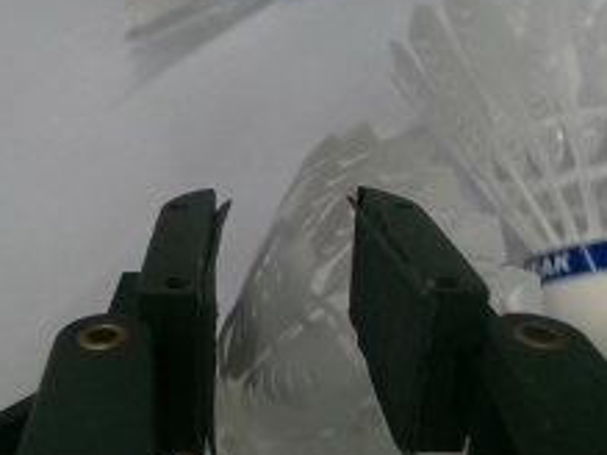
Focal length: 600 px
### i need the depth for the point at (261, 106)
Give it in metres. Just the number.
0.186

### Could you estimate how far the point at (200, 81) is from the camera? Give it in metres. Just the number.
0.195

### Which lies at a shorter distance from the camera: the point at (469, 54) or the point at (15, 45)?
point at (469, 54)

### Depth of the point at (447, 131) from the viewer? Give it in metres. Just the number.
0.122

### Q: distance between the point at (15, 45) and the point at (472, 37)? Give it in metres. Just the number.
0.172

